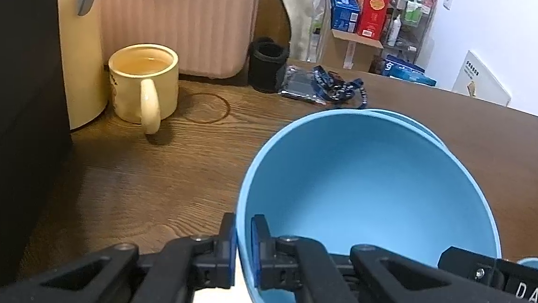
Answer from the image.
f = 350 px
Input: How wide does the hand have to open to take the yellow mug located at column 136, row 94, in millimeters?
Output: 90 mm
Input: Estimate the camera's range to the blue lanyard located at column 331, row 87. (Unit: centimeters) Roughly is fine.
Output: About 57 cm from the camera.
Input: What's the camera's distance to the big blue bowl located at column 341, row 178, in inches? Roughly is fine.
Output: Maybe 8 in.
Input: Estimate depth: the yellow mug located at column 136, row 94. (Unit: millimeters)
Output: About 434 mm.
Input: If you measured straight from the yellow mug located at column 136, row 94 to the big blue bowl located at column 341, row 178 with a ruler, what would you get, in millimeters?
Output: Roughly 311 mm.
